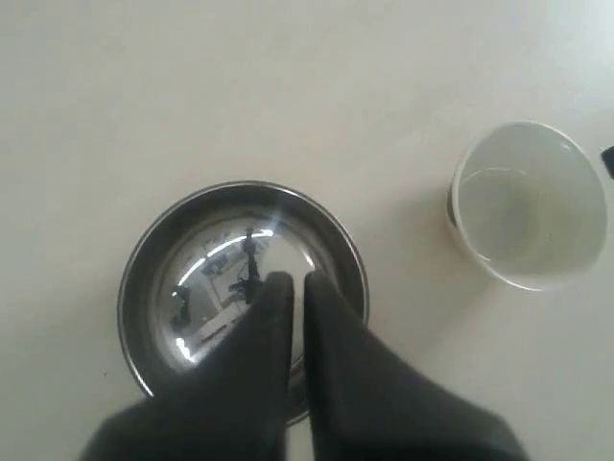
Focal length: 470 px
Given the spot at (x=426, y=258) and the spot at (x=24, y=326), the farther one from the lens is the spot at (x=426, y=258).
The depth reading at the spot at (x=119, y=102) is 357 mm.
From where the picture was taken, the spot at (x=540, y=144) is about 372 mm away.
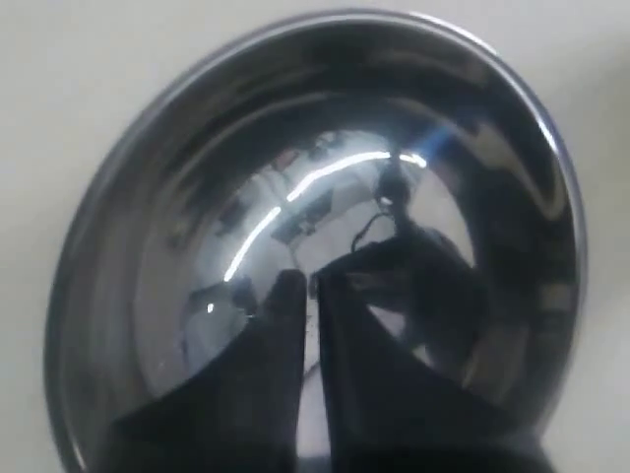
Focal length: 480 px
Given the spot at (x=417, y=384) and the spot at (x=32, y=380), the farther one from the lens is the spot at (x=32, y=380).
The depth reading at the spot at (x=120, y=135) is 178 mm.
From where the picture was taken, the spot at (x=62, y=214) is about 177 mm away.
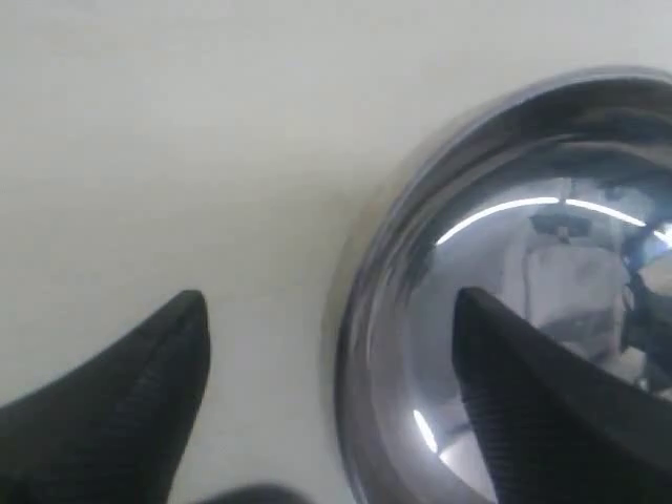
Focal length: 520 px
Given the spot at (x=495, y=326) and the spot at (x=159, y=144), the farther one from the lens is the spot at (x=159, y=144).
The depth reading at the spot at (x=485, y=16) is 191 mm.
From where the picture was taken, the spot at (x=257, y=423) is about 173 mm away.
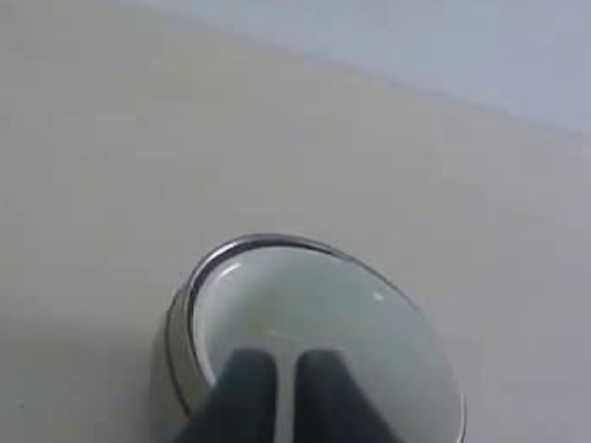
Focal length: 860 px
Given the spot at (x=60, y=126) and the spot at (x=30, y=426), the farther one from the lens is the spot at (x=60, y=126).
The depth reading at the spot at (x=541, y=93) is 831 mm.
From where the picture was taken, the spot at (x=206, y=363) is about 348 mm away.
